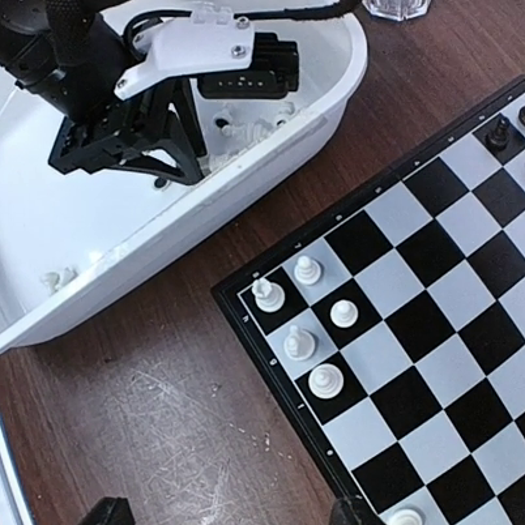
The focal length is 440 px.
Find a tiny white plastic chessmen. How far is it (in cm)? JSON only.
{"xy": [299, 345], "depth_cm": 24.9}
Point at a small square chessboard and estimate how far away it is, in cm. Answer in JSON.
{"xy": [482, 413], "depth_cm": 21.4}
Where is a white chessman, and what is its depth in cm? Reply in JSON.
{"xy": [270, 297], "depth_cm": 25.7}
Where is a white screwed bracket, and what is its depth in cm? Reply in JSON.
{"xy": [204, 42], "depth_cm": 20.0}
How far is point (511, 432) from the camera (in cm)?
20.6
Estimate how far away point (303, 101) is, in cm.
30.8
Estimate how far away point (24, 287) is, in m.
0.345
